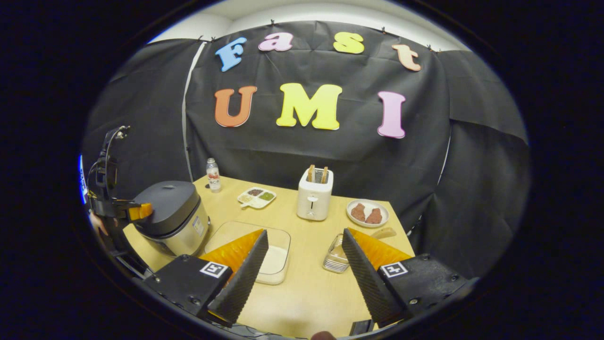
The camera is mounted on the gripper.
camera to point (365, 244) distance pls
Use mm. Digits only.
109
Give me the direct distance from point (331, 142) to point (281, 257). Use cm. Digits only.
68.9
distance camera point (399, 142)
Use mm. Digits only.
744
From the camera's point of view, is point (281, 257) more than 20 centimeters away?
Yes.
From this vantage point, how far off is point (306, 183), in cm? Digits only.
56.3
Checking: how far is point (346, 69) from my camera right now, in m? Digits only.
0.679
